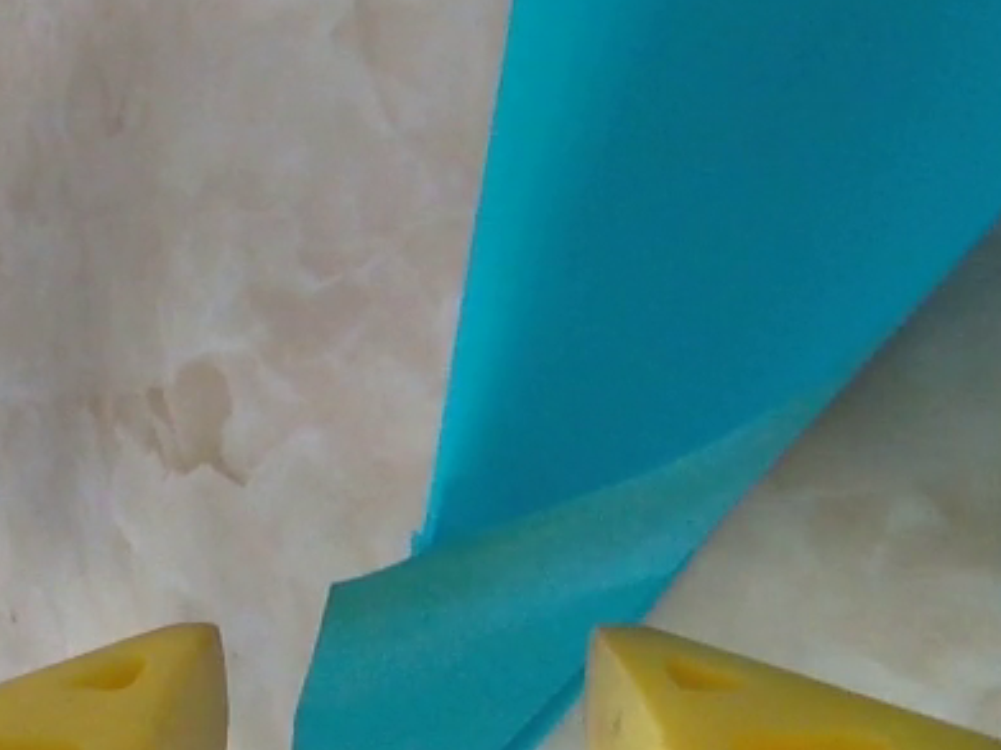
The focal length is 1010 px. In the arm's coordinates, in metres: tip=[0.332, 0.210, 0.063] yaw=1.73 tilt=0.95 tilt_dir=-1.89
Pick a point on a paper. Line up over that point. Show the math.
Paper: pixel (790, 80)
Spot straight below the gripper: (731, 557)
Gap right in the picture ≈ 0.009 m
Gap up in the picture ≈ 0.057 m
Picture right, in the arm's axes = (cos(yaw), sin(yaw)) = (cos(1.73), sin(1.73)) = (-0.159, 0.987)
Picture up, in the arm's axes = (-sin(yaw), cos(yaw)) = (-0.987, -0.159)
Move = gap right × picture right + gap up × picture up = 0.009 × (-0.159, 0.987) + 0.057 × (-0.987, -0.159) = (-0.058, 0.000) m
Goal = tip + move = (0.332, 0.210) + (-0.058, 0.000) = (0.274, 0.210) m
Distance to move = √((-0.058)² + 0.000²) = 0.058 m
Lined up before the move (within 0.02 m)? 0.058 ≥ 0.02, so no
